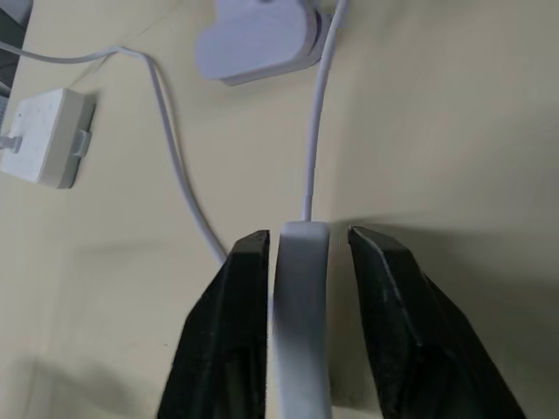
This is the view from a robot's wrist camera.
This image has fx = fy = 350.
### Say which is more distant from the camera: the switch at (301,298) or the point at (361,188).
the point at (361,188)

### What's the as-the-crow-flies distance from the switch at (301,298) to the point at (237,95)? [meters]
0.123 meters

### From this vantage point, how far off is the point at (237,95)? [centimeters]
17.6 centimeters

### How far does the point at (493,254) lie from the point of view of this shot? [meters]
0.089 meters

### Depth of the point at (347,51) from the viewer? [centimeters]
13.4 centimeters

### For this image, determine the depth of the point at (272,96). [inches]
6.2 inches

